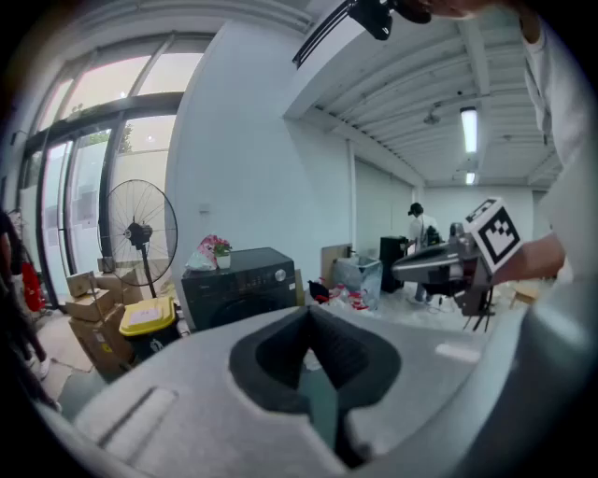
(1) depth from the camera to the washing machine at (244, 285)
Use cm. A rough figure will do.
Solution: 64 cm
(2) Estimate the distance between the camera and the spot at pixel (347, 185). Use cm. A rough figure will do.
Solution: 199 cm
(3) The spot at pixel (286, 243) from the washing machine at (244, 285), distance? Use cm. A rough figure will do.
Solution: 93 cm
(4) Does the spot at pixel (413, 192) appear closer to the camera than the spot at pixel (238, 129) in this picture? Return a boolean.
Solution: False
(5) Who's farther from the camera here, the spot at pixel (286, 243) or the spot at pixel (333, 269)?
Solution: The spot at pixel (333, 269)
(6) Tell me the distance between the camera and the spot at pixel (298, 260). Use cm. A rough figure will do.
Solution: 165 cm
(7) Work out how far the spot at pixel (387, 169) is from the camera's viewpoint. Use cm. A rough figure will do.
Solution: 277 cm
